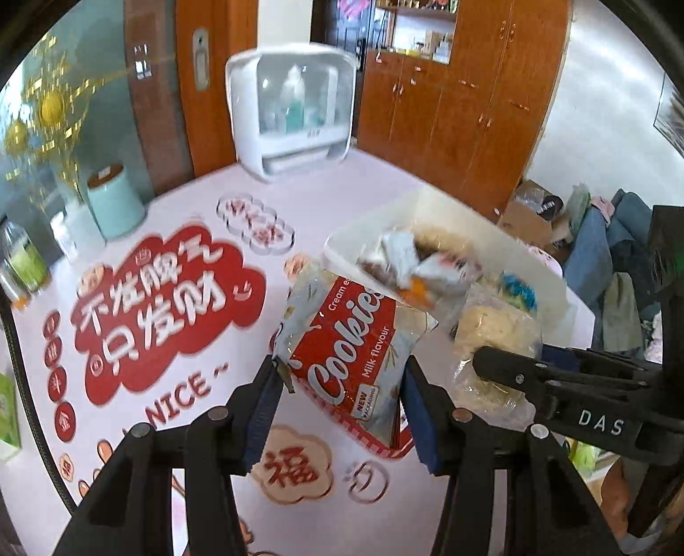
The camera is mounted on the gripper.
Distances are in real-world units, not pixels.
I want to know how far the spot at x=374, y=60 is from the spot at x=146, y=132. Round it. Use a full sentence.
The distance of the spot at x=374, y=60 from the spot at x=146, y=132 is about 76 inches.
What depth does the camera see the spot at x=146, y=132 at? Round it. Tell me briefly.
The spot at x=146, y=132 sits 17 inches from the camera.
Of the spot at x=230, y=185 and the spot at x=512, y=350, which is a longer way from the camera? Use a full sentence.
Between the spot at x=230, y=185 and the spot at x=512, y=350, the more distant from the lens is the spot at x=230, y=185.
